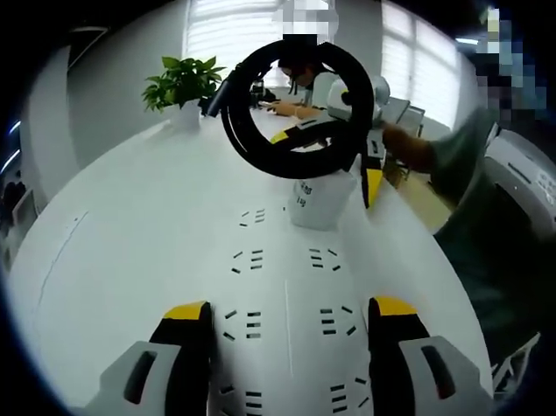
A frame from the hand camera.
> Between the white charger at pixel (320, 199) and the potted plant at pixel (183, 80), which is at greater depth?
The potted plant
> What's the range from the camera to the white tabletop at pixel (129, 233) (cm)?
17.8 centimetres
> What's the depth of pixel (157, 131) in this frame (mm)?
749 millimetres
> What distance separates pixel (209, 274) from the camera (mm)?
139 millimetres
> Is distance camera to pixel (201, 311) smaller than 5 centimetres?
No
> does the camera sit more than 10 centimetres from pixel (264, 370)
No
